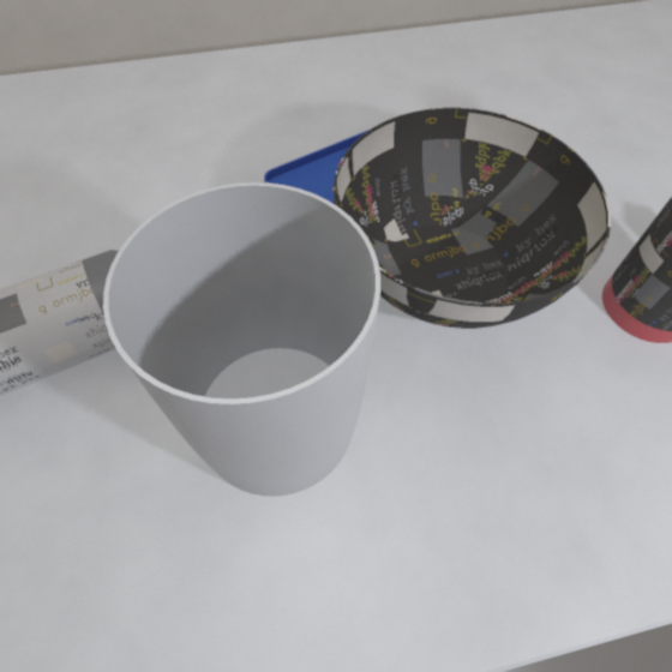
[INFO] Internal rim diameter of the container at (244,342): 10.0 centimeters
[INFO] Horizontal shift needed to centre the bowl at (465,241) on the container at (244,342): 16.1 centimeters
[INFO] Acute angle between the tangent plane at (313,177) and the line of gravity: 90 deg
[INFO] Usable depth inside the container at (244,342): 13.3 centimeters
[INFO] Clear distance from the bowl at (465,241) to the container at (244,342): 2.8 centimeters
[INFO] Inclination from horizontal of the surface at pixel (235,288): 89 deg
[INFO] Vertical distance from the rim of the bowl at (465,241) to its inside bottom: 7.4 centimeters
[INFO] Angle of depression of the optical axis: 59 deg
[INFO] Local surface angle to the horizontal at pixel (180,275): 89 deg
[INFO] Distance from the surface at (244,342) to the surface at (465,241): 18.2 centimeters
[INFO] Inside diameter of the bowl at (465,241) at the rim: 16.0 centimeters
